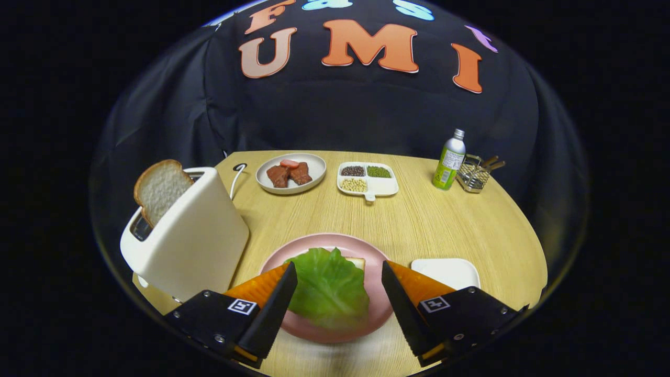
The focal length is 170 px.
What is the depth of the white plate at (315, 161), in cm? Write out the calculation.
True size: about 20.8 cm
Opposite edges: (256, 179), (326, 168)
Size in the image = sqrt((326 - 256)^2 + (179 - 168)^2) = 71 px
Distance from the camera = focal length * true size / size in the image = 170 * 20.8 / 71 = 49.8 cm
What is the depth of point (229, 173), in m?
0.508
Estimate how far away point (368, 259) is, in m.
0.254
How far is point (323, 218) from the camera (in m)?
0.356
